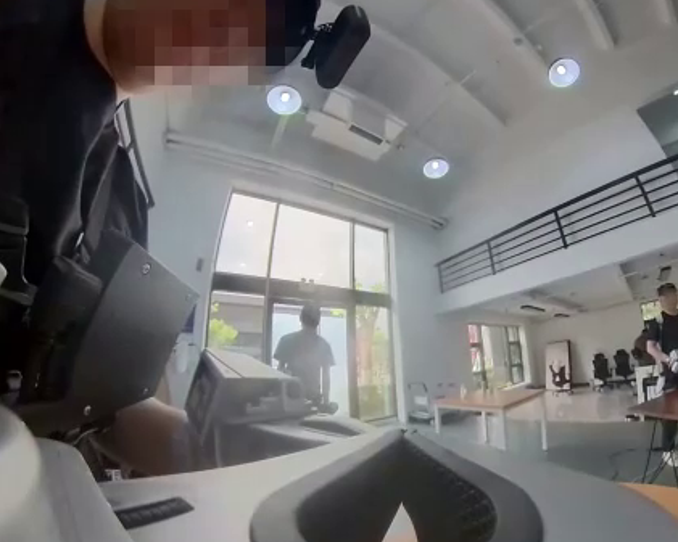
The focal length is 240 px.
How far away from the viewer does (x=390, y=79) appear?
4810 mm

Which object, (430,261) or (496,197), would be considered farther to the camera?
(430,261)

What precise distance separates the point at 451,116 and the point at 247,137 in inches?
196.99

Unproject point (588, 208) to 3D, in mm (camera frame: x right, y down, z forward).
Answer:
(4831, -1496, 3211)

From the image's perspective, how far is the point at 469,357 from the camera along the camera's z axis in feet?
21.428

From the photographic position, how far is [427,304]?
6595 mm

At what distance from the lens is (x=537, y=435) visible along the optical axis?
2.760 metres

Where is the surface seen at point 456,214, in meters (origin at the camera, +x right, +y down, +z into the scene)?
(3.456, -1.804, 6.721)

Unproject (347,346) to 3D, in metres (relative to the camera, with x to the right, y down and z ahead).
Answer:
(0.149, 1.811, 5.716)

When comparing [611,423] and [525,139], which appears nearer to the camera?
[611,423]

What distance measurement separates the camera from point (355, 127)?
4580 mm

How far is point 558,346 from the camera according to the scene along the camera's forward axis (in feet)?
21.341

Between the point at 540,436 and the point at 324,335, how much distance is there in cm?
496.8

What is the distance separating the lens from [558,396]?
5.191 metres

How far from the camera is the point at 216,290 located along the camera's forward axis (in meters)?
5.028

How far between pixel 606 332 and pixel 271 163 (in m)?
11.757

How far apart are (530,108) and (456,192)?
3.224 m

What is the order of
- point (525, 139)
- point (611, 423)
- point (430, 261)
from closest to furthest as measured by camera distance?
point (611, 423)
point (525, 139)
point (430, 261)

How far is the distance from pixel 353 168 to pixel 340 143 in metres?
1.030

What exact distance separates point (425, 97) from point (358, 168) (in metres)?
2.527

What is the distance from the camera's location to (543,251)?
410.0 cm

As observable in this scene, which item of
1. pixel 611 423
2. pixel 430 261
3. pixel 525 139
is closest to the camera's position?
pixel 611 423

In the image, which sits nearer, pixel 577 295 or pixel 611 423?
pixel 611 423
